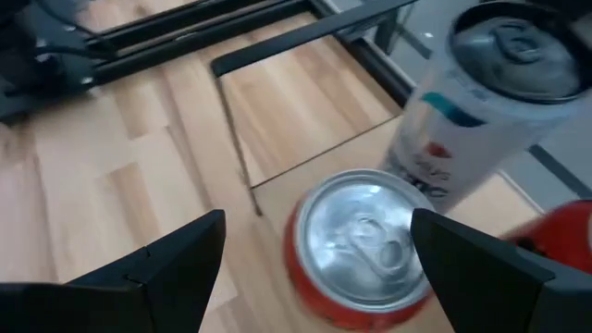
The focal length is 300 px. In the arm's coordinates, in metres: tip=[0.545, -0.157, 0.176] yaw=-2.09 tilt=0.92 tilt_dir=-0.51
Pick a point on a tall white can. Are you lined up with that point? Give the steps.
Tall white can: at (481, 84)
Where the gripper would land if lowered straight down: (321, 226)
Offset right in the picture ≈ 0.057 m
Offset up in the picture ≈ 0.041 m
Picture right, in the arm's axes = (cos(yaw), sin(yaw)) = (cos(-2.09), sin(-2.09)) = (-0.496, -0.868)
Picture up, in the arm's axes = (-sin(yaw), cos(yaw)) = (0.868, -0.496)
Move = offset right × picture right + offset up × picture up = 0.057 × (-0.496, -0.868) + 0.041 × (0.868, -0.496) = (0.007, -0.070) m
New position = tip + move = (0.545, -0.157) + (0.007, -0.070) = (0.552, -0.227) m
Length of the move = √(0.007² + (-0.070)²) = 0.070 m
Lined up (within 0.02 m)? 0.070 ≥ 0.02, so no
